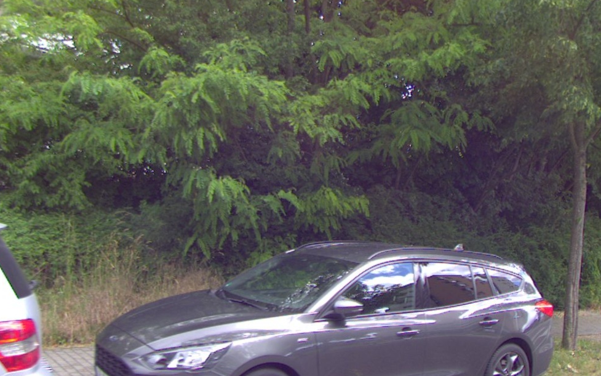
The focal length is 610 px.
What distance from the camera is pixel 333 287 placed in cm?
459

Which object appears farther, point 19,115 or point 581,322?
point 581,322

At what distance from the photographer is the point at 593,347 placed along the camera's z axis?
26.5 feet

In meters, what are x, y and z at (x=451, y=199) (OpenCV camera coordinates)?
(3.25, 0.26, 13.32)

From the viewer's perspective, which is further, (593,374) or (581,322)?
(581,322)

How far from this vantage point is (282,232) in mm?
9910

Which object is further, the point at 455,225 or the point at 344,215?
the point at 455,225

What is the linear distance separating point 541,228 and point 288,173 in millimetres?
6695

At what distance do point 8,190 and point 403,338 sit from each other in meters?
6.55

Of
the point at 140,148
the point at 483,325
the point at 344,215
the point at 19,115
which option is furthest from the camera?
the point at 344,215

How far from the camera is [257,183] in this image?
31.4ft

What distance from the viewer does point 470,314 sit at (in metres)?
5.44

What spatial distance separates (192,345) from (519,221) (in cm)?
1113

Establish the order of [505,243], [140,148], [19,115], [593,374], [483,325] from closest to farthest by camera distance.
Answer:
[483,325] < [593,374] < [140,148] < [19,115] < [505,243]

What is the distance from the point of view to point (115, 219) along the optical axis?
9.22 metres

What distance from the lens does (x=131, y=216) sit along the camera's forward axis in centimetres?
946

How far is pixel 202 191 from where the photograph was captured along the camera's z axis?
7.68 m

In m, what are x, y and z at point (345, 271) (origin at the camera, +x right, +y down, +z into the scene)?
(0.35, 0.64, 4.82)

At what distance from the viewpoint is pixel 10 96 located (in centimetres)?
894

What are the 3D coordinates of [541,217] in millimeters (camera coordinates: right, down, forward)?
(5268, 642, 13594)

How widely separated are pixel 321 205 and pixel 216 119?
2.43m

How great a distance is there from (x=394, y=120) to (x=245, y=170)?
8.38 feet

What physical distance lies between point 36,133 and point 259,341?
21.7ft
